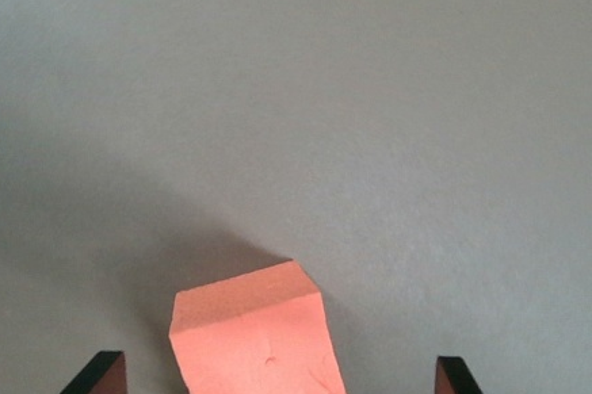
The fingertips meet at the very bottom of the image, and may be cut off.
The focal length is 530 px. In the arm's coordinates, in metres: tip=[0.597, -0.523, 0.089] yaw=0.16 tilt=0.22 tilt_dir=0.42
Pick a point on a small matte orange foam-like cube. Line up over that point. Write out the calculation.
Small matte orange foam-like cube: at (248, 335)
Going straight down, the gripper lands at: (270, 356)
Error right in the picture ≈ -0.008 m
Error up in the picture ≈ 0.008 m
Picture right, in the arm's axes = (cos(yaw), sin(yaw)) = (cos(0.16), sin(0.16)) = (0.987, 0.159)
Picture up, in the arm's axes = (-sin(yaw), cos(yaw)) = (-0.159, 0.987)
Move = error right × picture right + error up × picture up = -0.008 × (0.987, 0.159) + 0.008 × (-0.159, 0.987) = (-0.009, 0.007) m
Target = tip + move = (0.597, -0.523) + (-0.009, 0.007) = (0.588, -0.516) m
Distance to move = √((-0.009)² + 0.007²) = 0.011 m
Lined up to begin with (within 0.02 m)? 0.011 < 0.02, so yes
